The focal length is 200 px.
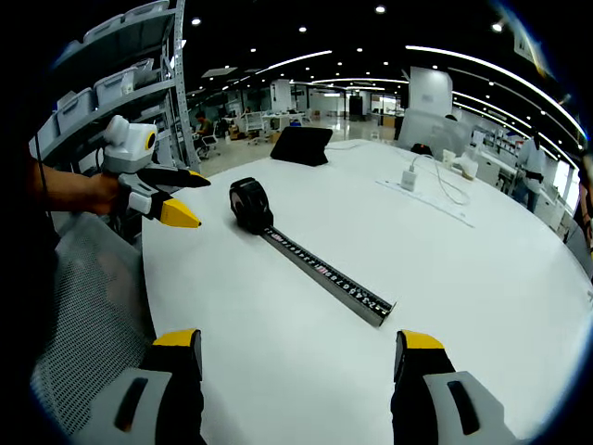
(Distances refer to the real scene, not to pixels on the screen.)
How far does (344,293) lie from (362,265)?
0.065 meters

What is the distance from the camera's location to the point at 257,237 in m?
0.327

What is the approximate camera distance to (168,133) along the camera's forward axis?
857mm

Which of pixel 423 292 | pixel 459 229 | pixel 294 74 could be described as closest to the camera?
pixel 423 292

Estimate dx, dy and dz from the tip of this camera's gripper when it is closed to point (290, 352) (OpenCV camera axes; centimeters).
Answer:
(-1.3, 5.6, 4.9)

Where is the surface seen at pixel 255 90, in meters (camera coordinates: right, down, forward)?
(-1.376, -4.559, 4.751)

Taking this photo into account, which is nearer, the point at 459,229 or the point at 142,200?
the point at 142,200

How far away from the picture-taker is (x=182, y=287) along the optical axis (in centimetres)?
24.3

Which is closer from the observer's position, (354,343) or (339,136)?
(354,343)

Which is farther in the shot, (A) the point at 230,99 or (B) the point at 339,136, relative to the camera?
(A) the point at 230,99

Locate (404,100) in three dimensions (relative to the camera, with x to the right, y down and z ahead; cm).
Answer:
(290.9, -377.7, 388.2)

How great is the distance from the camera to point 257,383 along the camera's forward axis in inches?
5.80

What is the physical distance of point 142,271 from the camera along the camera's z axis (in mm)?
289

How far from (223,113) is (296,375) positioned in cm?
648.7

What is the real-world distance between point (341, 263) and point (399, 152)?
2.763ft

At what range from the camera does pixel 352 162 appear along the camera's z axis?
0.638 metres

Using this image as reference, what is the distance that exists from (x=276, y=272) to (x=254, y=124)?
5309mm

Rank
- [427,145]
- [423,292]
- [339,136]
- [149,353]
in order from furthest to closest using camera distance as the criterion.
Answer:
[339,136]
[427,145]
[423,292]
[149,353]

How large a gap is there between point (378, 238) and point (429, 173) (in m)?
0.502

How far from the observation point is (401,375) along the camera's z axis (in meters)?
0.066

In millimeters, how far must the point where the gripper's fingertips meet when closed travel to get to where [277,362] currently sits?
79

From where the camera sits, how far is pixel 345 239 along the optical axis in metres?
0.312

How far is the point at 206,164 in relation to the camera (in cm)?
343.4

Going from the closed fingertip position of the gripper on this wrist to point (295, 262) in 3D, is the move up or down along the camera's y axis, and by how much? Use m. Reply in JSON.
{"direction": "up", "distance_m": 0.025}

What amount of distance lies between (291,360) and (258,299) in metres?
0.087

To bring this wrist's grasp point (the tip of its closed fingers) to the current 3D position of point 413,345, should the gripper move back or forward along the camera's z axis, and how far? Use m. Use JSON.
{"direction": "back", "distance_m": 0.043}

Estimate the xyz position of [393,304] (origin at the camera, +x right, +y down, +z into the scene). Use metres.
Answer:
(0.114, 0.083, 0.210)
